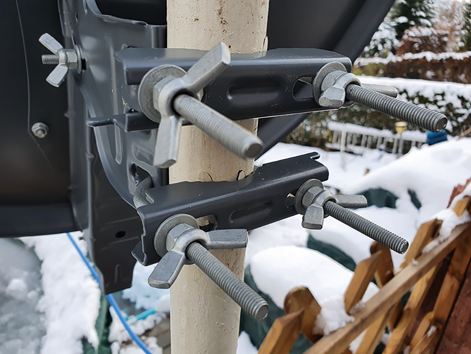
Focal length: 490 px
Give me the longest visible dimension of the metal washer at (150, 86). (Unit: mm) A rough figure will do. Spell it out.
Answer:
Twenty-three millimetres
Need the metal clamp plate at (230, 199)'s length. (Unit: mm) A rough figure will do. Spell it out.
Answer:
Ninety-nine millimetres
What would you say the width of the metal clamp plate at (230, 199) is in mm? A rough figure will do. Spell it out.
Answer:
Twenty-five millimetres
Please estimate how far the screw thread at (397, 108) lies from the metal clamp plate at (230, 199). (Unit: mm) A rough figure will do. Spell it out.
Answer:
Ninety-three millimetres
What's farther from the viewpoint: the metal clamp plate at (230, 199) or the metal washer at (150, 86)?
Answer:
The metal clamp plate
To grasp the screw thread at (397, 108), what opening width is needed in mm? A rough figure will do. Spell it out.
Answer:
Eight millimetres
